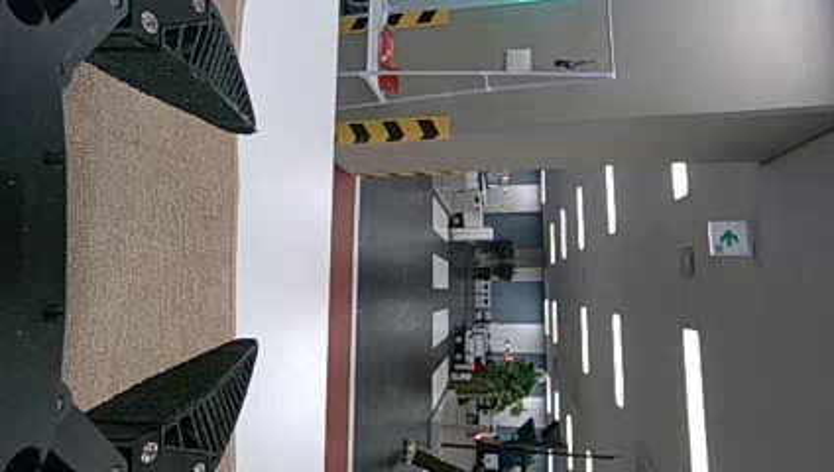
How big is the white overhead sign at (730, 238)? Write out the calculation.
Actual size: about 23.9 cm
Endpoints: (709, 238), (748, 238)
Apparent size = 748 - 709 = 39 px
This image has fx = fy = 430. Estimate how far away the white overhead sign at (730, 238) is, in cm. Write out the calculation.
Distance from the camera = focal length * actual size / apparent size = 430 * 23.9 / 39 = 263.5 cm
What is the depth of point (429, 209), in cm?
667.4
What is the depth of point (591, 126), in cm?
216.6
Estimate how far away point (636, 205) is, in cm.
519.2
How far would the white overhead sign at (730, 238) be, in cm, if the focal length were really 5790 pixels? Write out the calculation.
Distance from the camera = focal length * actual size / apparent size = 5790 * 23.9 / 39 = 3548.2 cm
